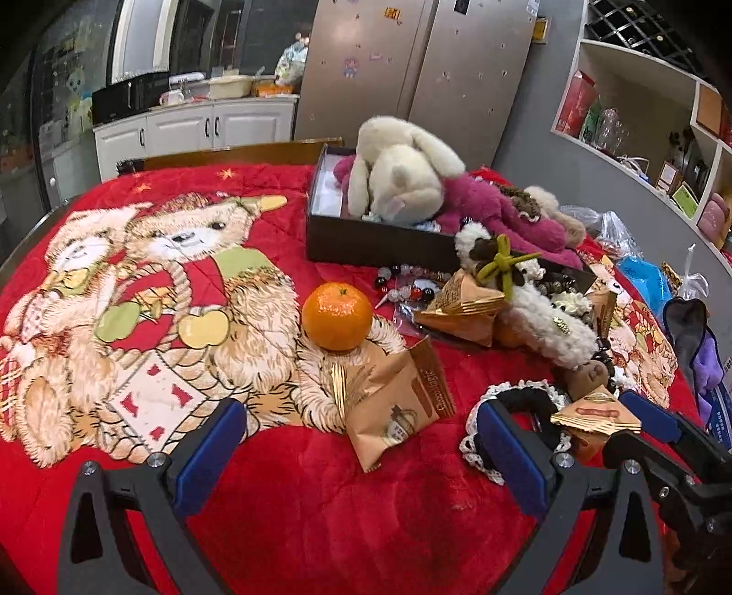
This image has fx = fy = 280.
A grasp on the orange requires a jaw opening of about 38 mm.
Measured from the camera, the brown snack packet is 110 mm away.
Out of the dark box and the orange, the one further from the camera is the dark box.
Between the cream plush rabbit and the magenta plush, the object deeper in the scene is the magenta plush.
